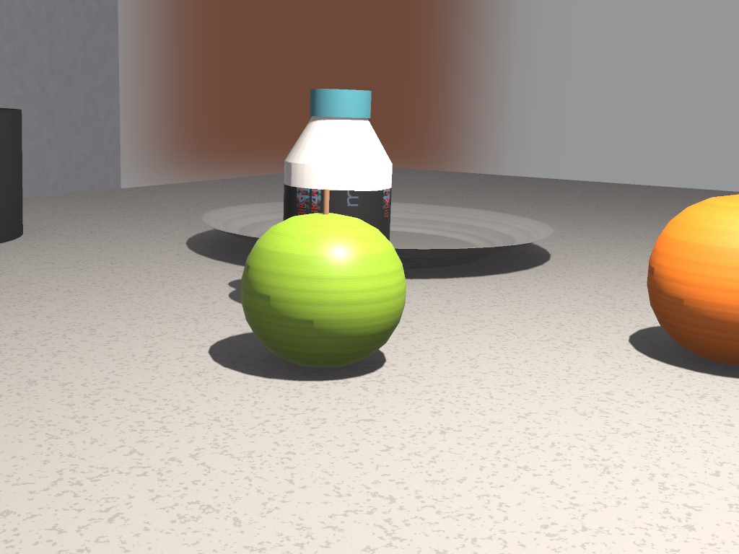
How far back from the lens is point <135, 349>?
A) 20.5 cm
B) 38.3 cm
B
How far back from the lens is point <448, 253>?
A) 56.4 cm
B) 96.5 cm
A
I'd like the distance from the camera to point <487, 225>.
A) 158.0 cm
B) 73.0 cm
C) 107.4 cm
B
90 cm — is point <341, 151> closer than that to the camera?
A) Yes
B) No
A
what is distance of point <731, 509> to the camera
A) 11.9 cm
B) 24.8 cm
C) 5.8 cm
B
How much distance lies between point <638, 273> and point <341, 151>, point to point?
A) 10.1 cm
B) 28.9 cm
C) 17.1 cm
B
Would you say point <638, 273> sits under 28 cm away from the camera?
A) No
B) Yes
A
